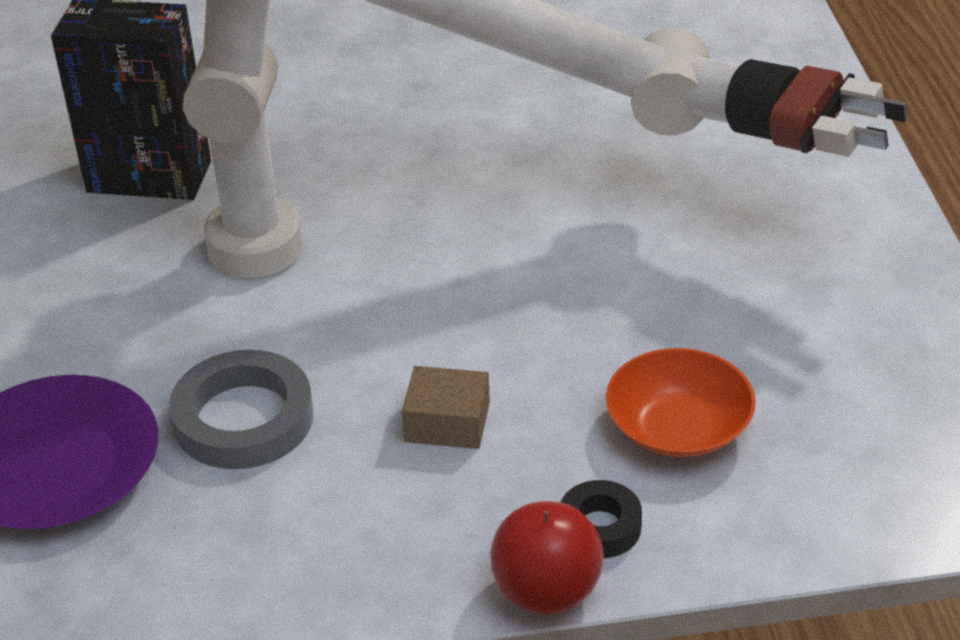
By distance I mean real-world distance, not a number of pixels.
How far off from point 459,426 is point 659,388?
0.172 metres

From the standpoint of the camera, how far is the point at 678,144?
172.7cm

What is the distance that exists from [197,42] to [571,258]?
53.1 cm

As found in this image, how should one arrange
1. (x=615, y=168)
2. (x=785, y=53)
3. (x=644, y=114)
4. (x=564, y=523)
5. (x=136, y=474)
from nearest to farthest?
(x=564, y=523)
(x=136, y=474)
(x=644, y=114)
(x=615, y=168)
(x=785, y=53)

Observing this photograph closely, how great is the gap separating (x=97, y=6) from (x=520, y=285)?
1.501 feet

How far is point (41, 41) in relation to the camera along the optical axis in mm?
1902

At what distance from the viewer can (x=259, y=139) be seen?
5.009ft

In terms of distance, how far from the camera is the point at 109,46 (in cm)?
158.2

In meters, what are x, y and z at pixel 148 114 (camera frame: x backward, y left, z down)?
(-1.626, 0.300, -0.186)

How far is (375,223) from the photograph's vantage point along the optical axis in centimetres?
165.1

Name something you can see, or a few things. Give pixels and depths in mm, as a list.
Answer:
- bowl (680, 401): 1458 mm
- box (131, 97): 1616 mm

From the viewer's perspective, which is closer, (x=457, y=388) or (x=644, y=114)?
(x=457, y=388)

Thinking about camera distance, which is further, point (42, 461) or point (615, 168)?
point (615, 168)

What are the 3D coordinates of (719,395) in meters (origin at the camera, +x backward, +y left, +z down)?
(-1.451, -0.194, 0.061)

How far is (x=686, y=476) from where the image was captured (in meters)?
1.401

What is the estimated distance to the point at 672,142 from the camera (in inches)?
68.11

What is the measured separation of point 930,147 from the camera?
283.2 centimetres

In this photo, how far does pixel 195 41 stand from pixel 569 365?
2.086 feet
